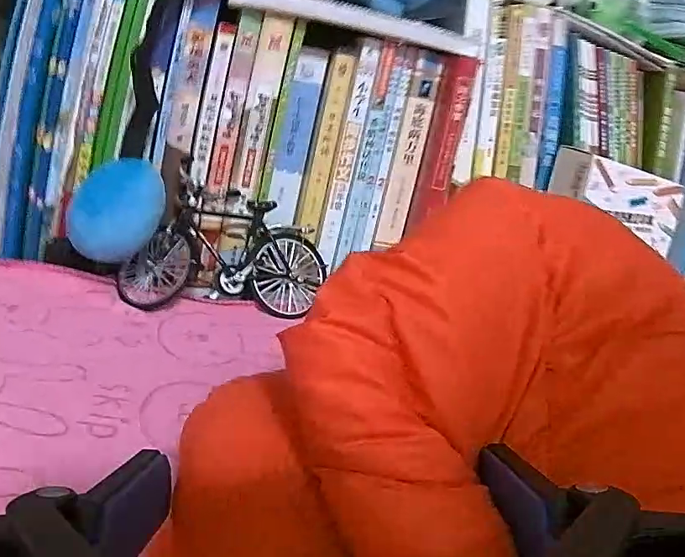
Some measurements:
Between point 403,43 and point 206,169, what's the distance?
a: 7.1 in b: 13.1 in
a
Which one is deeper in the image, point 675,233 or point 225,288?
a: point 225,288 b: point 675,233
b
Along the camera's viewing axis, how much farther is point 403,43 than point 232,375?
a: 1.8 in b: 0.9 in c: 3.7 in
c
